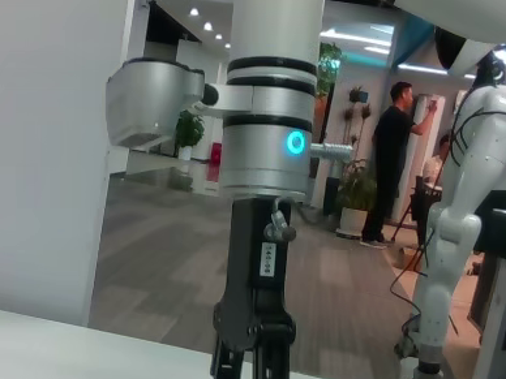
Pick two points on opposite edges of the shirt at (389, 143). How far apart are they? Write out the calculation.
True size ≈ 48.8 cm
Edge pixels: (380, 183), (398, 108)
Size in the image = √((398 − 380)² + (183 − 108)²) = 77 px
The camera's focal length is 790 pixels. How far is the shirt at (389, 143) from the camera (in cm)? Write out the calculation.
Distance = focal length × true size ÷ size in the image = 790 × 48.8 ÷ 77 = 500.7 cm
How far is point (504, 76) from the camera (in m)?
2.016
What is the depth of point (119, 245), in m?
4.356
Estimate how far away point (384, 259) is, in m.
5.028
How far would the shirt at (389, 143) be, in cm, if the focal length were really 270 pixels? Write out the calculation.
Distance = focal length × true size ÷ size in the image = 270 × 48.8 ÷ 77 = 171.1 cm
